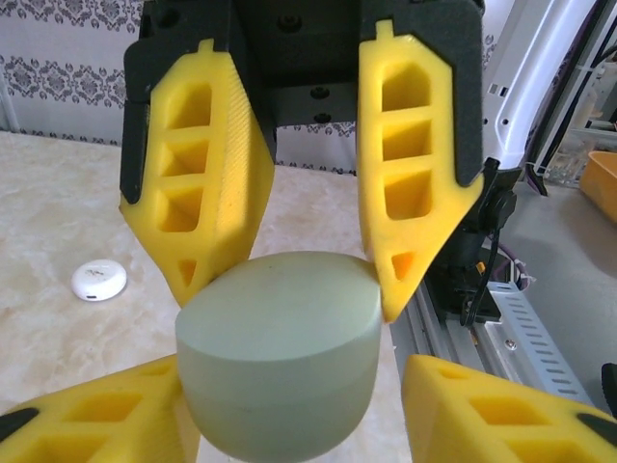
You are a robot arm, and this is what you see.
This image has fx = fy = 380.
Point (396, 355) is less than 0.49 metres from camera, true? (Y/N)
Y

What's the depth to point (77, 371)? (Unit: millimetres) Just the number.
302

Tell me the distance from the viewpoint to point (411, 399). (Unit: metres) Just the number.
0.085

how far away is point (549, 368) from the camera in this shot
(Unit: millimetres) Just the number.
358

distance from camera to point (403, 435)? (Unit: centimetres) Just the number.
28.9

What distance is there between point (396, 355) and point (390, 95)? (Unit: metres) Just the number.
0.314

